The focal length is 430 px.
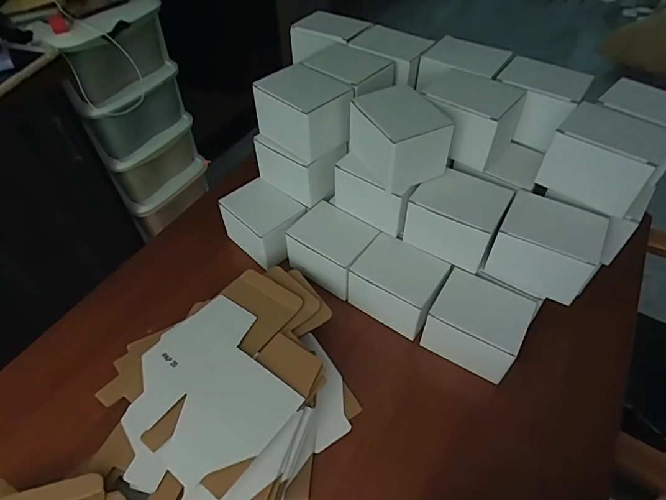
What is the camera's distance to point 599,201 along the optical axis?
51.6 centimetres

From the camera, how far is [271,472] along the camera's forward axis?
455 millimetres

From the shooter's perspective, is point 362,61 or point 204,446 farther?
point 362,61

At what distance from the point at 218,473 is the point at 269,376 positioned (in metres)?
0.114

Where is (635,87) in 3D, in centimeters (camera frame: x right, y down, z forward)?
(37.0, -19.9, 52.5)

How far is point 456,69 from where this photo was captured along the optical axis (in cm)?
60.6

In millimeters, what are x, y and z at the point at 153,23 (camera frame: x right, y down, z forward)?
(-504, -634, 1201)

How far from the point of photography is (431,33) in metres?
2.186

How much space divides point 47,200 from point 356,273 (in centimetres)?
94.4

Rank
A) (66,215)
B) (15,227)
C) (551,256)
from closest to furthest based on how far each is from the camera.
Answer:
(551,256), (15,227), (66,215)

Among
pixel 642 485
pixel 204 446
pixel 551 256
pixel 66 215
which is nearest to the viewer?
pixel 204 446

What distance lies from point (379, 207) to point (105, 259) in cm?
101.4

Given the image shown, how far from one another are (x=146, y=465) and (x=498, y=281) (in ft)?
1.544

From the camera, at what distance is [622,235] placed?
0.532 m

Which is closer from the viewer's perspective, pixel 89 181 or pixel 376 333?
pixel 376 333

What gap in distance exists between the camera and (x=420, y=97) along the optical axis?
564 mm

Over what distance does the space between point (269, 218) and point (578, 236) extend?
45.4 cm

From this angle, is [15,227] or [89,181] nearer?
[15,227]

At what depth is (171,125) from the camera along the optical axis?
1.364m

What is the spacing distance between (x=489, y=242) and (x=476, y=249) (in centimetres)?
2.2

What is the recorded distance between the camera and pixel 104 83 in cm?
109.2

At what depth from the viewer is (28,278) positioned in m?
1.093

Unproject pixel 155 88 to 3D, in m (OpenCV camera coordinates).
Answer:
(-0.499, -0.452, 1.201)
